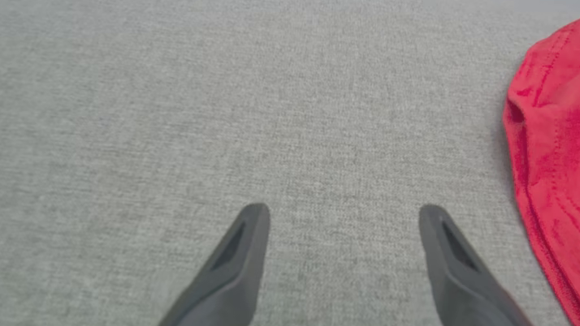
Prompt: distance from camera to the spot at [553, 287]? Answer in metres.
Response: Approximately 0.120 m.

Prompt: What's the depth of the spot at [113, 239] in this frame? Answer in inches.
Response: Approximately 5.4 in.

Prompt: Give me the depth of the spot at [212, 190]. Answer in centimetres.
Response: Approximately 15.1 cm.

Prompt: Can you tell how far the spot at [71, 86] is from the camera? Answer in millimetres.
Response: Approximately 193 mm.

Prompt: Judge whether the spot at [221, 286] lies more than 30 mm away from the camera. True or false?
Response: True.

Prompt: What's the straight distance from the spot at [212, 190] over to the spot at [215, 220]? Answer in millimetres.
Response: Approximately 14 mm.

